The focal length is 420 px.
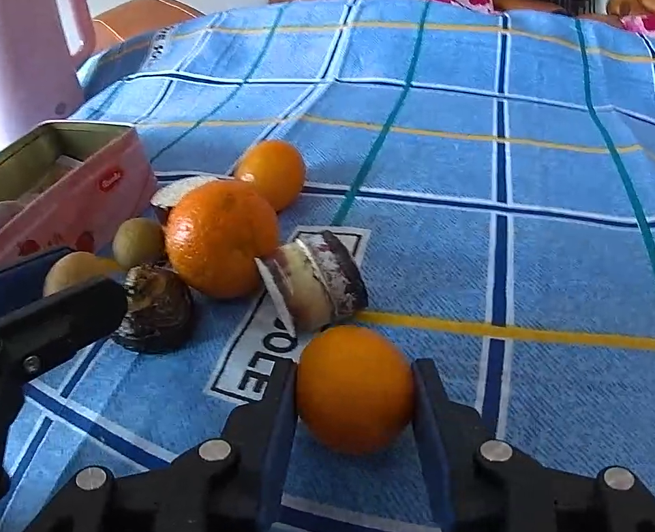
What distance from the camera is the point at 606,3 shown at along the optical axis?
2.645 m

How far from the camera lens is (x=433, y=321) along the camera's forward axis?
152 millimetres

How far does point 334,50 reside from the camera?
0.356m

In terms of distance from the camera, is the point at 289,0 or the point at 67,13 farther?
the point at 289,0

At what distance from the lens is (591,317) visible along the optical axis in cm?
13.9

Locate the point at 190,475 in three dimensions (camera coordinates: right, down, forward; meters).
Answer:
(-0.027, 0.040, 0.070)

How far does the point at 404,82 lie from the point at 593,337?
26.5 cm

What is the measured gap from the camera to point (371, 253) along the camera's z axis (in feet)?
0.598

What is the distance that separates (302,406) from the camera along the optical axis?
0.109 metres

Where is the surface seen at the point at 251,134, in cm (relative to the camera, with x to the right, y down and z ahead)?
(-5.5, -9.3, 28.5)

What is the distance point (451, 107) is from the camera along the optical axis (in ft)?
0.951

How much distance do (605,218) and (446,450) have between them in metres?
0.166

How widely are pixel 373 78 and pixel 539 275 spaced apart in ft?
0.796

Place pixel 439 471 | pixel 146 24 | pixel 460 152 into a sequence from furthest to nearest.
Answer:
pixel 146 24 → pixel 460 152 → pixel 439 471

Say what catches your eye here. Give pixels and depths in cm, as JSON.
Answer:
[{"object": "dark wrinkled fruit", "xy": [155, 308], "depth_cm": 14.8}, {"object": "small orange", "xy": [354, 389], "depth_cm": 10.3}, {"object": "pink kettle", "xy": [26, 59], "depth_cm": 33.6}]

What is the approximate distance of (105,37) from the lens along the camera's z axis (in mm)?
1031

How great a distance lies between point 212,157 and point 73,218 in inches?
4.24

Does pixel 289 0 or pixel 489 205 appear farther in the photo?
pixel 289 0
